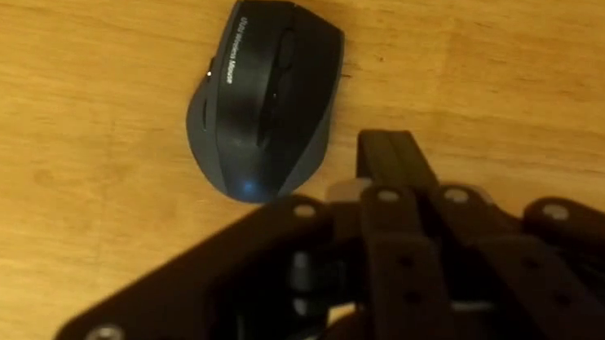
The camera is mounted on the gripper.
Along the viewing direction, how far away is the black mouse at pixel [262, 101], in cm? I'd estimate 26 cm.
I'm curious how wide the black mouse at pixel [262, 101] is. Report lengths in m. I'd say 0.06 m.
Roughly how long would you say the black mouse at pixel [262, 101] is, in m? It's 0.09 m long.
